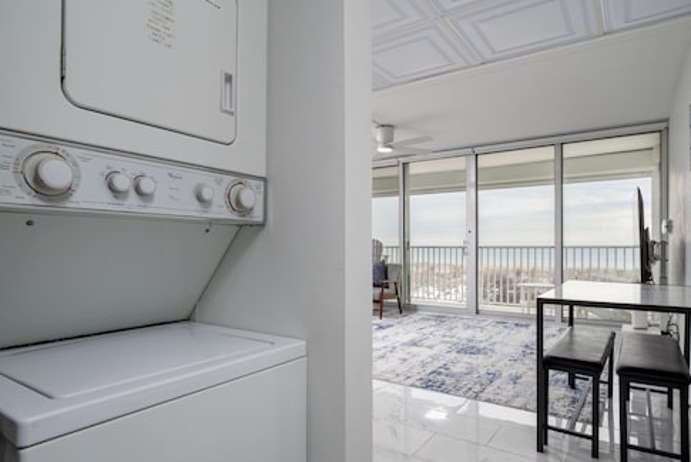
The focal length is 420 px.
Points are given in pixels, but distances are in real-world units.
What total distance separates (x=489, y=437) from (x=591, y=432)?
522 millimetres

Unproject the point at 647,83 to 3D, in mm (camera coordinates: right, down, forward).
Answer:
(2470, -1203, 3453)

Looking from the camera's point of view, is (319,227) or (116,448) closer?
(116,448)

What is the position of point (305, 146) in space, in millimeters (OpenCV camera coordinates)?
(-104, -220, 1098)

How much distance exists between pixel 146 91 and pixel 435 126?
13.8ft

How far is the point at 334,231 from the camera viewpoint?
104cm

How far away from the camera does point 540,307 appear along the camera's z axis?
2.13 m

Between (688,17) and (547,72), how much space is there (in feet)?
3.06

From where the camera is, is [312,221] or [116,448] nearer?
[116,448]

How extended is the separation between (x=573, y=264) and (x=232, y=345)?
18.2ft

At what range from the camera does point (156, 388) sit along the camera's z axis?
0.72 metres

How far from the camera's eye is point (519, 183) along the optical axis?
5.67 m

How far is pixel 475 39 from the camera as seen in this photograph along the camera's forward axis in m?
2.64

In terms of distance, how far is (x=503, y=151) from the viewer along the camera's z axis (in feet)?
18.2

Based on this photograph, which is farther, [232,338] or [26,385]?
[232,338]

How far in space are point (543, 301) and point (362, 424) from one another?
4.71 feet

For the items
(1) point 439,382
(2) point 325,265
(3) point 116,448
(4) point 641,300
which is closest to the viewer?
(3) point 116,448

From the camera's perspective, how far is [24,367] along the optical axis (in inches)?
32.6

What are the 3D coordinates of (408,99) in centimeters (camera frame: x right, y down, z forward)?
(57, -119, 382)

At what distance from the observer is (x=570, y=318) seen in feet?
10.1

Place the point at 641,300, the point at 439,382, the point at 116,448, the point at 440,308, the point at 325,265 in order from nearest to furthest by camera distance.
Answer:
the point at 116,448 < the point at 325,265 < the point at 641,300 < the point at 439,382 < the point at 440,308

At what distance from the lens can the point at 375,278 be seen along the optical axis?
5562 mm

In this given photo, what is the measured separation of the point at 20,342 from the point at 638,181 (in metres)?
5.85
